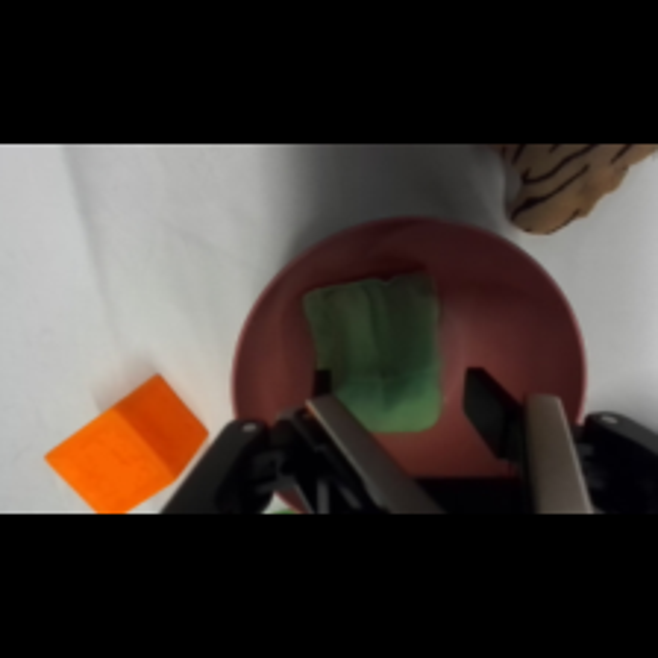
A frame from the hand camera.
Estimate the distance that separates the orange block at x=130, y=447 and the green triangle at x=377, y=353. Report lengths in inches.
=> Just about 5.9 inches.
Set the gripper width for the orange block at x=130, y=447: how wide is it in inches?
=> Probably around 2.1 inches.
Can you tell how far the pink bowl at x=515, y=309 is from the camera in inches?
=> I'd say 7.7 inches.
